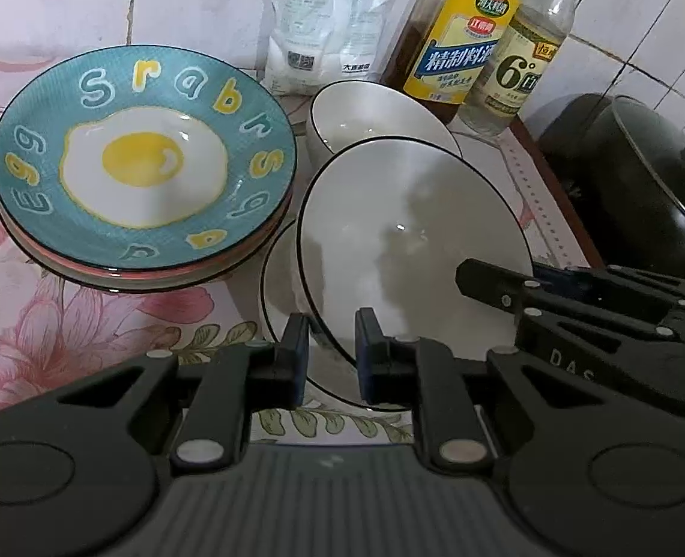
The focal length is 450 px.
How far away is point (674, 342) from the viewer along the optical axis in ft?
0.418

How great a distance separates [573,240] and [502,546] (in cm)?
44.1

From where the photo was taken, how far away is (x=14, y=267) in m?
0.219

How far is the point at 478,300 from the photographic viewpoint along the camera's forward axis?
0.207 metres

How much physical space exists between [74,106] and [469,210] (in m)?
0.272

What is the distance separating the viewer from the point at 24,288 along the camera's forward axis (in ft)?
0.711

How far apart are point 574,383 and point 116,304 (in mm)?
235

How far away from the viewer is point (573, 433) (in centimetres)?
6.3

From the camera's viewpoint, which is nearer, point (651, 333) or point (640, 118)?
point (651, 333)

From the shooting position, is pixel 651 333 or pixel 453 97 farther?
pixel 453 97

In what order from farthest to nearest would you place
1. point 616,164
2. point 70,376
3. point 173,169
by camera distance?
point 616,164 > point 173,169 > point 70,376

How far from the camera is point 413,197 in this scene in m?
0.200

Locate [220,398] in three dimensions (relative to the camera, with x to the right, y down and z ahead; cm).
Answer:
(-2.2, 2.2, 7.8)

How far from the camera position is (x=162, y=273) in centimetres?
20.9

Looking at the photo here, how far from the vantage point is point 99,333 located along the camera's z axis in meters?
0.224

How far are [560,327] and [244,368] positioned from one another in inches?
4.31

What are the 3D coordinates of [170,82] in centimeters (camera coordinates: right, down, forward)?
(-13.3, -14.8, 30.2)
